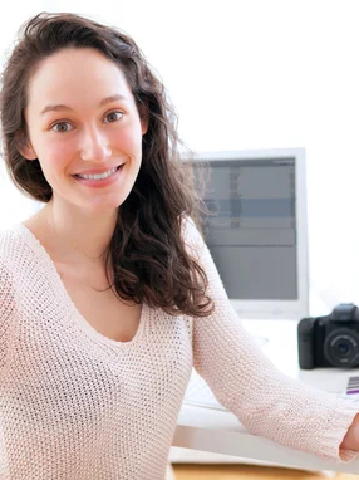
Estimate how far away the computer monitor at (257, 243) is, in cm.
162.4
